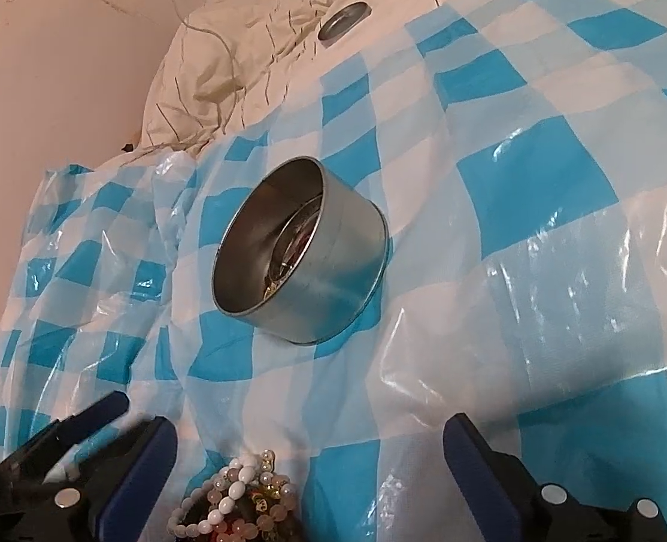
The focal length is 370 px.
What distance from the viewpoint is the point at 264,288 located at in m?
0.24

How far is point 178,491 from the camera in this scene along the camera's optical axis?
200mm

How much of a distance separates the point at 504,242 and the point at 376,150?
0.14 metres

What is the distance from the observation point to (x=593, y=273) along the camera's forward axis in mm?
97

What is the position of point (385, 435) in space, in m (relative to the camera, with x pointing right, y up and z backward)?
(0.021, -0.062, -0.129)

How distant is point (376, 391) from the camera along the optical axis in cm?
13.9

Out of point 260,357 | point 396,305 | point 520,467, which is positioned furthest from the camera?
point 260,357

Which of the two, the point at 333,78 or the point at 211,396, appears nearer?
the point at 211,396

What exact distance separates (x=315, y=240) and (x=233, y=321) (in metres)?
0.12

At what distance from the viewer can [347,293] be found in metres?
0.18

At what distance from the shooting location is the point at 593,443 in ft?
0.27

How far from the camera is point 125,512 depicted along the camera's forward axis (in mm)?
61

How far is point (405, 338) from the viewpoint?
0.453 ft

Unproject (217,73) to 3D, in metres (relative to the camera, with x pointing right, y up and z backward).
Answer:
(-0.225, 0.411, -0.650)

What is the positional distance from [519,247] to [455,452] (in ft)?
0.24

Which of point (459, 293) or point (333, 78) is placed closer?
point (459, 293)

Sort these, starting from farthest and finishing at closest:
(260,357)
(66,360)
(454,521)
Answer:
1. (66,360)
2. (260,357)
3. (454,521)

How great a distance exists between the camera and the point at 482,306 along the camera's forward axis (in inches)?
4.81

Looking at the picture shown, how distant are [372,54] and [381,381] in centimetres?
33.5

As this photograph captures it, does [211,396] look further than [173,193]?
No

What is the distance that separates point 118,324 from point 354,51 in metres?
0.42

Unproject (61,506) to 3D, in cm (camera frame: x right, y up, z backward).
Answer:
(-5.9, -4.9, -5.1)

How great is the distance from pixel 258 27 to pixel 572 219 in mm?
797
